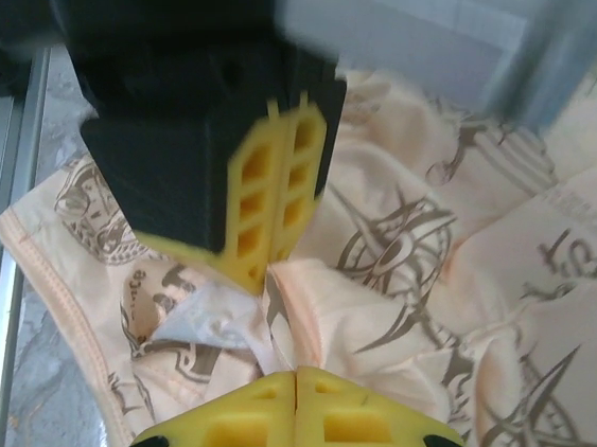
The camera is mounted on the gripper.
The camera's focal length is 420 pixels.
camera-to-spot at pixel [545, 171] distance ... 269 mm
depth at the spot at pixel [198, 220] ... 98 mm
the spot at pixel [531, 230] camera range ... 250 mm
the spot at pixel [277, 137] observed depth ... 102 mm
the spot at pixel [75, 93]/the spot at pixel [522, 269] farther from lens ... The spot at pixel [75, 93]
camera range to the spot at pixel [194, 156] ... 89 mm
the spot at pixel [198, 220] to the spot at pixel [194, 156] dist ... 17 mm
